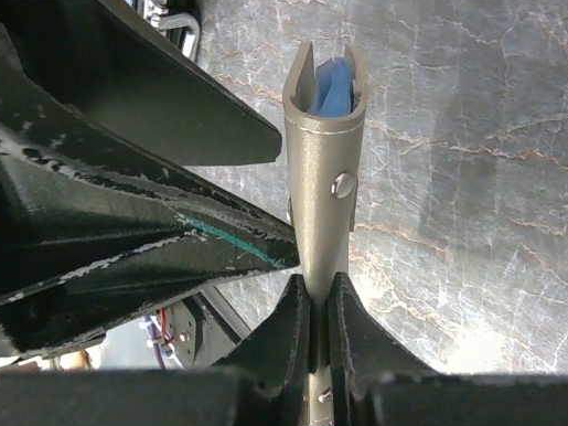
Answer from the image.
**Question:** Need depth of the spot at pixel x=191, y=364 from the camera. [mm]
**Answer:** The depth is 495 mm.

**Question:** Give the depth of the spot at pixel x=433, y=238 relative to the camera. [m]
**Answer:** Maybe 0.216 m.

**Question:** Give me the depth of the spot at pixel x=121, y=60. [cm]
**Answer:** The camera is 14.8 cm from the spot at pixel x=121, y=60.

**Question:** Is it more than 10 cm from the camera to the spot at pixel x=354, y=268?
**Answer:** Yes.

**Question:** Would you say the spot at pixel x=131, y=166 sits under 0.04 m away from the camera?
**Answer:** No.

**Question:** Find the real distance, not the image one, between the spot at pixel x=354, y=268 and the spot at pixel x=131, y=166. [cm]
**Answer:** It's about 18.0 cm.

